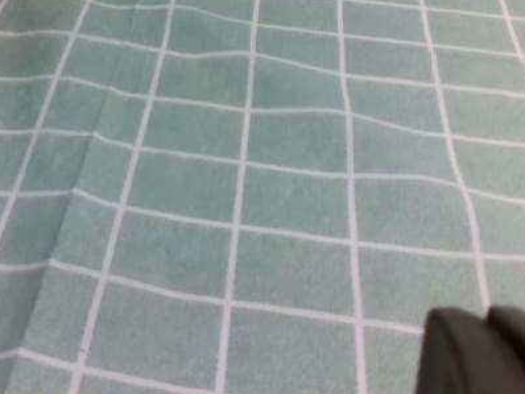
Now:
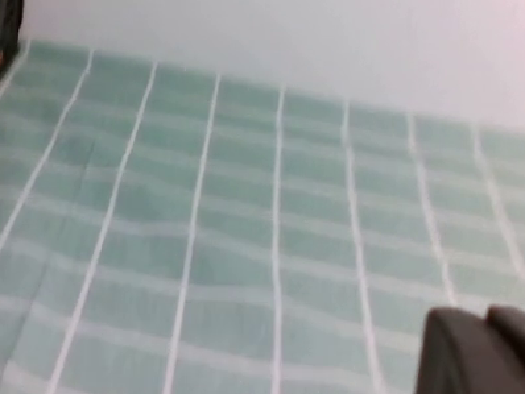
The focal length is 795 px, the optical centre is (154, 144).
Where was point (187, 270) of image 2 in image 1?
[251, 90]
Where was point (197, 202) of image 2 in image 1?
[255, 26]
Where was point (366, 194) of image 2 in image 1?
[438, 4]
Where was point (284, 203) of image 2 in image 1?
[348, 19]
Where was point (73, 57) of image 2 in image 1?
out of view
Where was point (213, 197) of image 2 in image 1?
[271, 19]
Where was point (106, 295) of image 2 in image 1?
[168, 120]
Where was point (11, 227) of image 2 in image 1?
[65, 64]
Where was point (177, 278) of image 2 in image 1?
[240, 99]
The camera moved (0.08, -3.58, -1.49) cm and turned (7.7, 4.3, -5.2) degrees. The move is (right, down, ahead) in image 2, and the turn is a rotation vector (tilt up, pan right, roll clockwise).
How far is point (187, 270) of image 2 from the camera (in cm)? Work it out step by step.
Same point in image 1: (251, 90)
Lens distortion: small
Without the rotation = (251, 90) rotated by (-7.7, -4.3, 5.2) degrees = (191, 203)
Shift in y = 203 - 270 = -67 px
Pixels from centre = 203 - 144 = 59 px
Depth = (focal length × move down - pixels from centre × move ahead) / shift = (795 × (-3.58) - 59 × (-1.49)) / (-67) = (-2846.1 - (-87.91)) / (-67) = -2758.19 / (-67) = 41.2 cm
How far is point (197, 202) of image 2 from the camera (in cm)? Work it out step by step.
Same point in image 1: (255, 26)
Lens distortion: small
Without the rotation = (255, 26) rotated by (-7.7, -4.3, 5.2) degrees = (199, 141)
Shift in y = 141 - 202 = -61 px
Pixels from centre = 141 - 144 = -3 px
Depth = (focal length × move down - pixels from centre × move ahead) / shift = (795 × (-3.58) - (-3) × (-1.49)) / (-61) = (-2846.1 - 4.47) / (-61) = -2850.57 / (-61) = 46.7 cm
